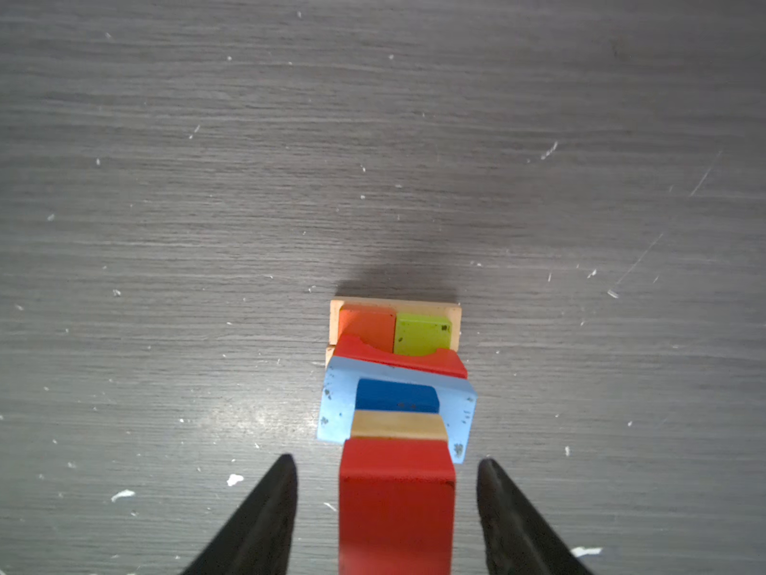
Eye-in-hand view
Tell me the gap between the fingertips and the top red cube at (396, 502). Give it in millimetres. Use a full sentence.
From the end effector fingertips to the top red cube at (396, 502) it is 11 mm.
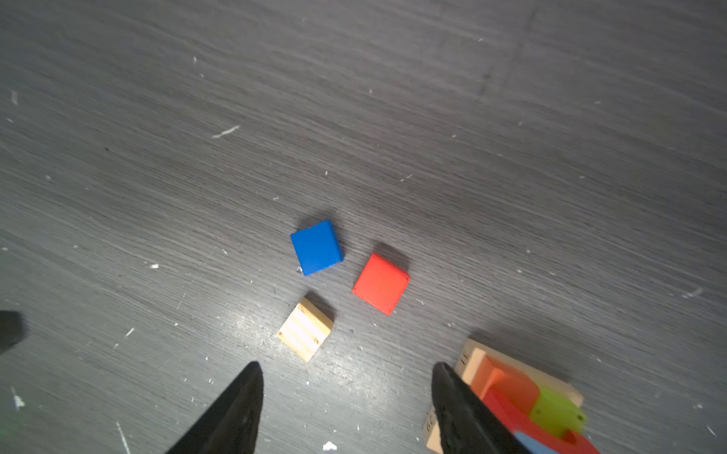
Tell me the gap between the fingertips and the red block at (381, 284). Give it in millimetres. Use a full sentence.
From the end effector fingertips to the red block at (381, 284) it is 81 mm.
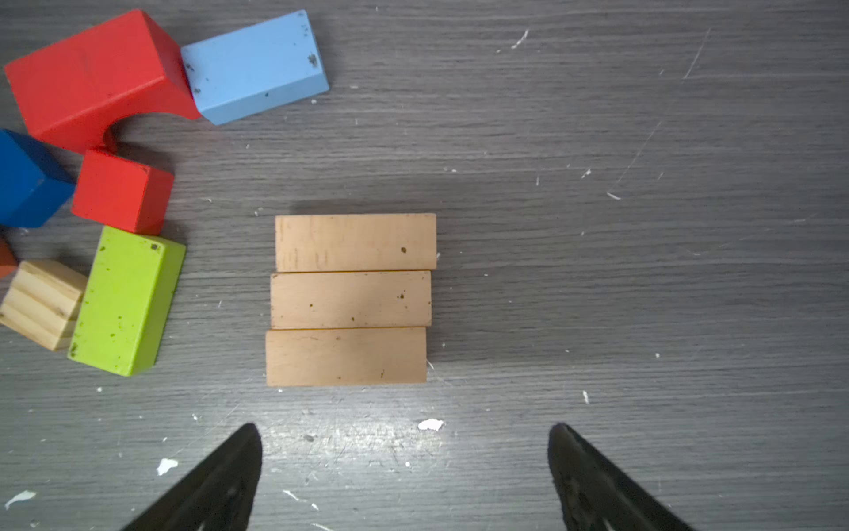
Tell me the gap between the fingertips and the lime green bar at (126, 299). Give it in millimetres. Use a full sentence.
From the end effector fingertips to the lime green bar at (126, 299) it is 144 mm.
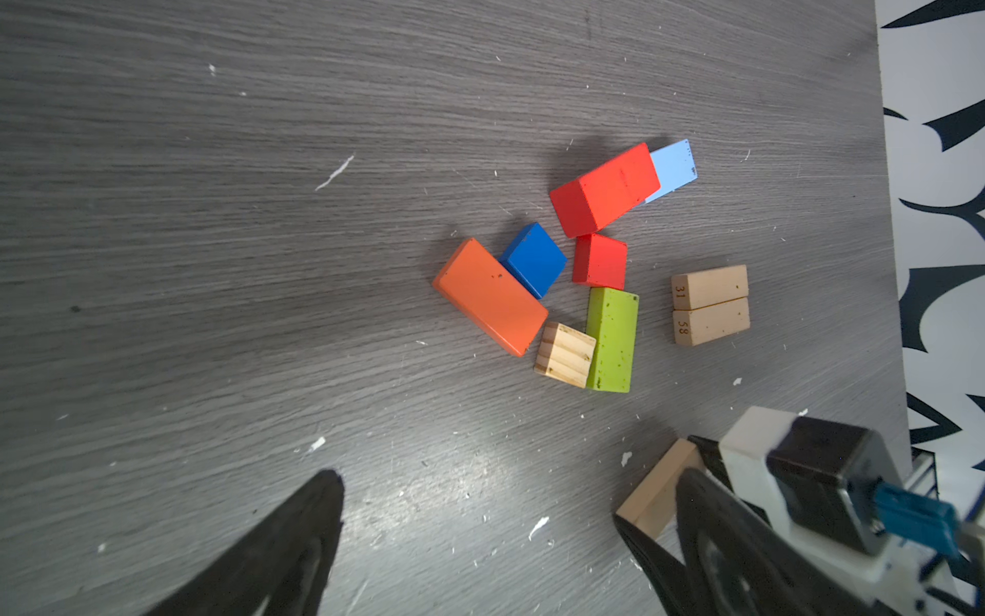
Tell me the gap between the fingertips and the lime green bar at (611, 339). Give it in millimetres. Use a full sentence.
From the end effector fingertips to the lime green bar at (611, 339) it is 142 mm.
